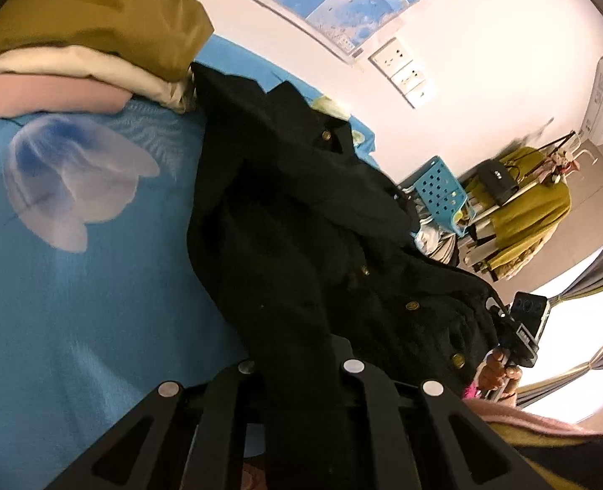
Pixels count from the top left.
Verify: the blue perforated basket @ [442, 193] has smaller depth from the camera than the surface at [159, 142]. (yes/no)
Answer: no
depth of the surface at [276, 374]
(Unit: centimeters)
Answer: 7.6 centimeters.
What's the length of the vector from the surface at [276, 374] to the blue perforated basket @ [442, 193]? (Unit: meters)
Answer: Roughly 0.999 meters in a straight line.
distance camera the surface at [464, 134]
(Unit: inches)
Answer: I'd say 30.9 inches.
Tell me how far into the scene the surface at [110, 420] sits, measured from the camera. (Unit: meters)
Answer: It's roughly 0.087 meters from the lens.
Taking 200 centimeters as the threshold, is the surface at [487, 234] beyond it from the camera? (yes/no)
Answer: no
